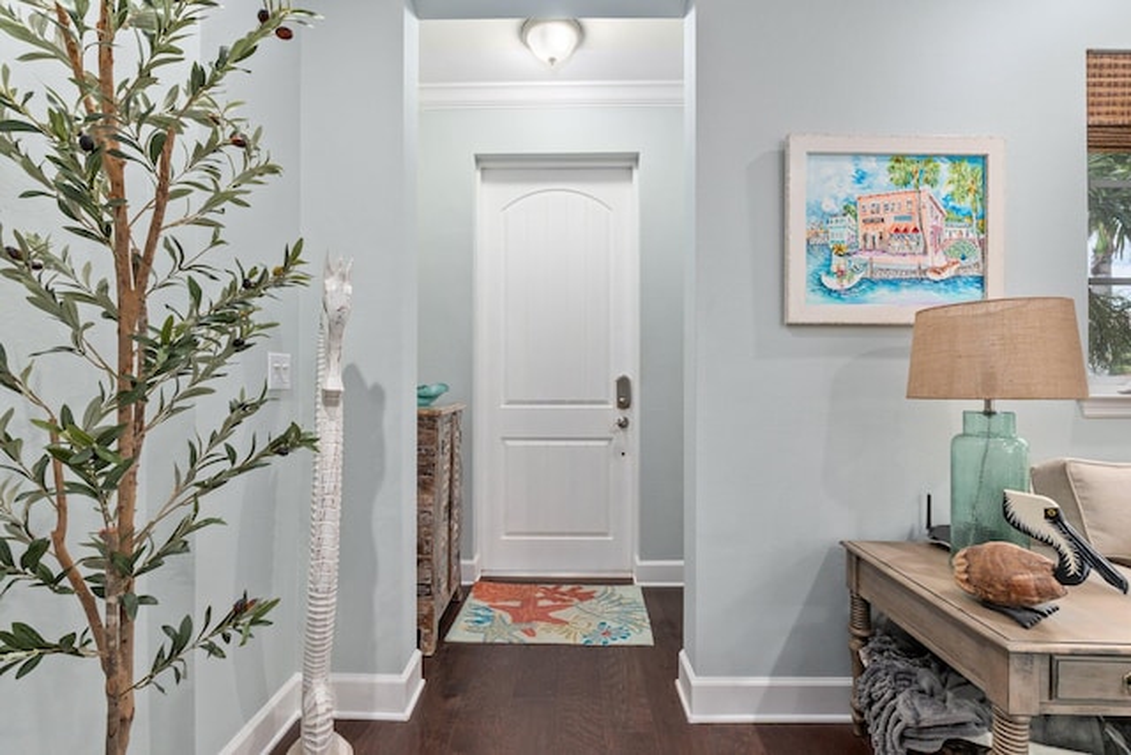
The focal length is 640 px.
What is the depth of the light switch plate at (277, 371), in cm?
204.3
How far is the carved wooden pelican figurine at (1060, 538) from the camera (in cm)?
148.7
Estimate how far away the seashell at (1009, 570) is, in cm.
141.7
